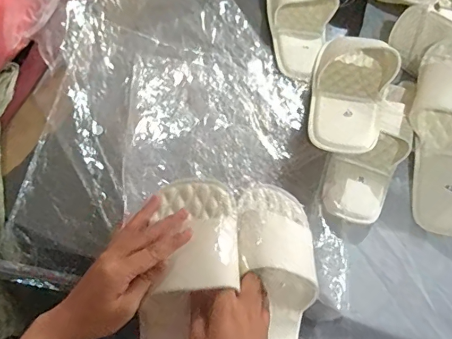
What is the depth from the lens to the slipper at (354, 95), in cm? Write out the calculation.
Edges: (354, 37), (354, 153)
Physical size parallel to the image plane ≈ 16.5 cm
Size in the image = 153 - 37 = 116 px
Focal length ≈ 410 px
Distance = focal length * physical size / size in the image = 410 * 16.5 / 116 = 58.3 cm
